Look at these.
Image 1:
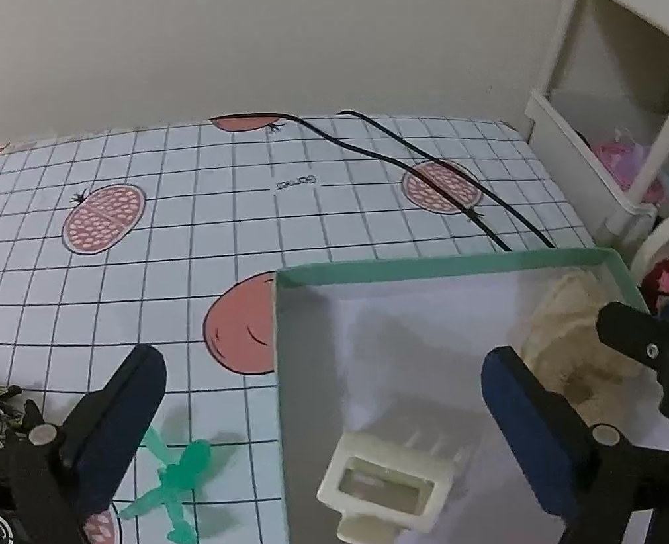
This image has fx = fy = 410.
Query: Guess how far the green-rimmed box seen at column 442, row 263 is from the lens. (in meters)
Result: 0.225
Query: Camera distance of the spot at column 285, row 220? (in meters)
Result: 0.271
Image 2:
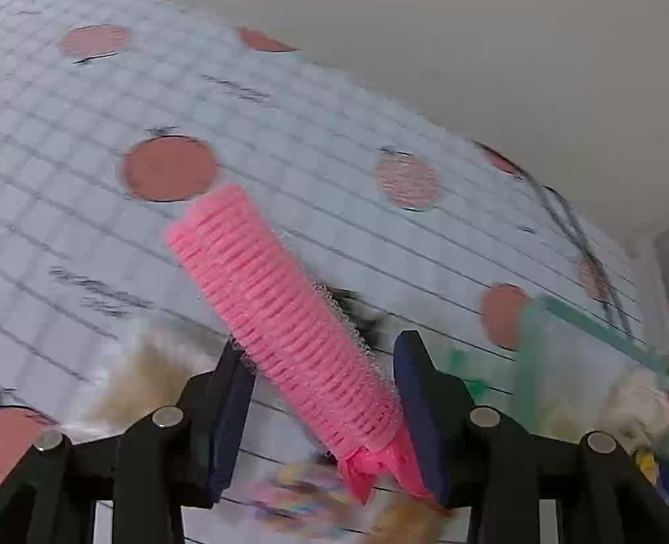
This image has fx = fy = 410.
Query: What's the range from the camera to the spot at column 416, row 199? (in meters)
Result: 0.340
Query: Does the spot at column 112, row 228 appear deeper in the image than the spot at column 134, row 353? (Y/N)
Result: Y.
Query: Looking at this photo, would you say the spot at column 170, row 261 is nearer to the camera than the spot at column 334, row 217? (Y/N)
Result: Y.
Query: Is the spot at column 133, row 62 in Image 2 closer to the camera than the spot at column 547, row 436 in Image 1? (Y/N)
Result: N.
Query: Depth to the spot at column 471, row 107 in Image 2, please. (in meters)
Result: 0.466
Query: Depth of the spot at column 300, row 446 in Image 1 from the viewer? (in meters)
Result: 0.181
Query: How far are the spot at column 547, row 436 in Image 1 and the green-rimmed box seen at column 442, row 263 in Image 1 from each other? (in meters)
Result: 0.156
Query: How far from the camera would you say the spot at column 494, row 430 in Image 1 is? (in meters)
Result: 0.190
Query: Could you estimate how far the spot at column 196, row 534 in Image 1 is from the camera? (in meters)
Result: 0.145
